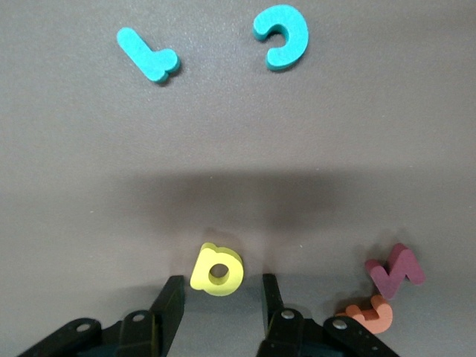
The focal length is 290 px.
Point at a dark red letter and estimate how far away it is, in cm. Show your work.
Position in the image: (395, 270)
Endpoints: (374, 284), (416, 259)
Size in pixels = √((416 − 374)² + (284 − 259)²) = 49 px
Actual size ≈ 2.5 cm
Distance from the camera = focal length × actual size ÷ size in pixels = 290 × 2.5 ÷ 49 = 14.8 cm
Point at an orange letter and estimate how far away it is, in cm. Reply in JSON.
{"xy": [369, 314], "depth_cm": 15.6}
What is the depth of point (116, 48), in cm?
12.9
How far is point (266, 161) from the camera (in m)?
0.141
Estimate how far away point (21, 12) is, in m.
0.125
